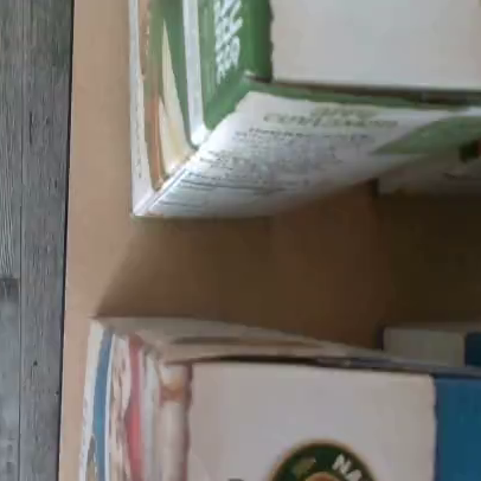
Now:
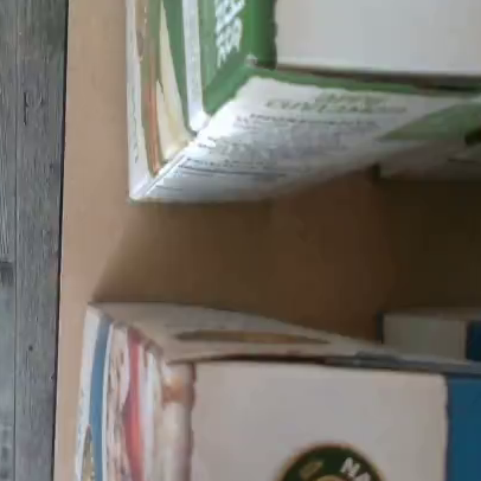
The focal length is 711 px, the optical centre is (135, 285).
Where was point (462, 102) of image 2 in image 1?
[451, 115]
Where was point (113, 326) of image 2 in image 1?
[115, 336]
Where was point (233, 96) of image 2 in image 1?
[233, 111]
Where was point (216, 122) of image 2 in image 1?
[216, 136]
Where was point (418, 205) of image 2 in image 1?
[417, 221]
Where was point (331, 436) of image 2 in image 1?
[323, 434]
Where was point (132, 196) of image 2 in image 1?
[135, 211]
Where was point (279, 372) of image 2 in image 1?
[273, 372]
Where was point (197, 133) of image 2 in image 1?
[198, 147]
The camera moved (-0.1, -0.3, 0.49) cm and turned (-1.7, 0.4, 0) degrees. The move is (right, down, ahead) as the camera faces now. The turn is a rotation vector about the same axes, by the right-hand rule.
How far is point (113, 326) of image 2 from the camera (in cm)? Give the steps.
Same point in image 1: (115, 336)
Lens distortion: small
With the camera's turn undone = (115, 336) rotated by (1.7, -0.4, 0) degrees = (110, 315)
Disparity in y = 315 − 326 = -11 px
Pixels from centre = 315 − 285 = 30 px
Depth = (focal length × move down − pixels from centre × move ahead) ÷ disparity = (711 × (-0.3) − 30 × 0.49) ÷ (-11) = (-213.3 − 14.7) ÷ (-11) = -228 ÷ (-11) = 20.7 cm
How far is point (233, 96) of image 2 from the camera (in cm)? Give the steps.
Same point in image 1: (233, 111)
Lens distortion: small
With the camera's turn undone = (233, 111) rotated by (1.7, -0.4, 0) degrees = (229, 89)
Disparity in y = 89 − 96 = -7 px, too small to triangulate
Depth by eye ≈ 12.9 cm
